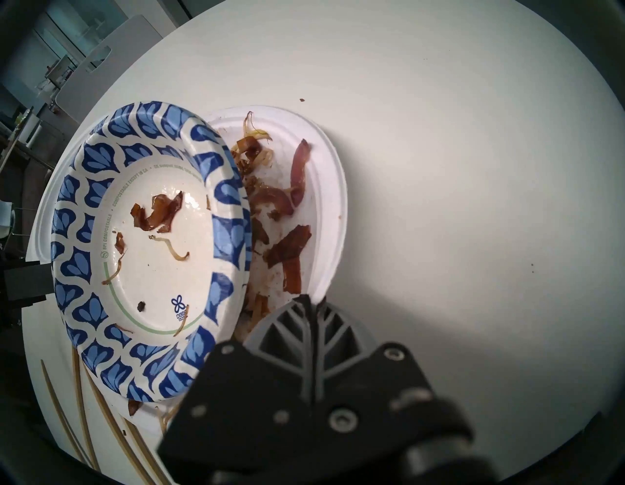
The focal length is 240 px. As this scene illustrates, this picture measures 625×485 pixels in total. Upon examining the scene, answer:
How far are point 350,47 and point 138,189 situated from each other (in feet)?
0.79

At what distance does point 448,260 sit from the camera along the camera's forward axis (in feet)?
0.42

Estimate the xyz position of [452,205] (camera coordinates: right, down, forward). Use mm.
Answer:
(88, -20, 140)

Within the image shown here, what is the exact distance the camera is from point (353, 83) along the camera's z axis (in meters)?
0.20

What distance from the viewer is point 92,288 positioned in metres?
0.15

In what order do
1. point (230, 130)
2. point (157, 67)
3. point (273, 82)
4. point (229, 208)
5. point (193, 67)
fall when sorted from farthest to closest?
1. point (157, 67)
2. point (193, 67)
3. point (273, 82)
4. point (230, 130)
5. point (229, 208)

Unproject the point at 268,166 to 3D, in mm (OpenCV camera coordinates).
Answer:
(-28, -48, 159)

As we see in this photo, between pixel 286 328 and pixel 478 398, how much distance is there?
0.11 m

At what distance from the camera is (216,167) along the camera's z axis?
0.351 feet

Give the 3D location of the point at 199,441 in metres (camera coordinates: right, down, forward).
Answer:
(-0.023, 0.043, 0.042)

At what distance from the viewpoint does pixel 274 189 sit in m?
0.15

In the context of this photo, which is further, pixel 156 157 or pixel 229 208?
pixel 156 157

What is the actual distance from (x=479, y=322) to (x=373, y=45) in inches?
10.27

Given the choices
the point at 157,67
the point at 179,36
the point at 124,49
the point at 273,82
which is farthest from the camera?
the point at 124,49

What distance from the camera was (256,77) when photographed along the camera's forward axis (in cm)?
24.7

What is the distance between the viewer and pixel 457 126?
0.16 metres

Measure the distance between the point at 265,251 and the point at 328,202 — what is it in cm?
4.9

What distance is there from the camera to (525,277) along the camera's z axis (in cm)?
11.3

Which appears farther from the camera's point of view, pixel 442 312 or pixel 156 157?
pixel 156 157

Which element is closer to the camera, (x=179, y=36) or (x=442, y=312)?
(x=442, y=312)

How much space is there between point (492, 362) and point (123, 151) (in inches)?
10.29

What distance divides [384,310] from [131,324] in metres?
0.17

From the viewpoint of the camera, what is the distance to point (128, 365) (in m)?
0.13
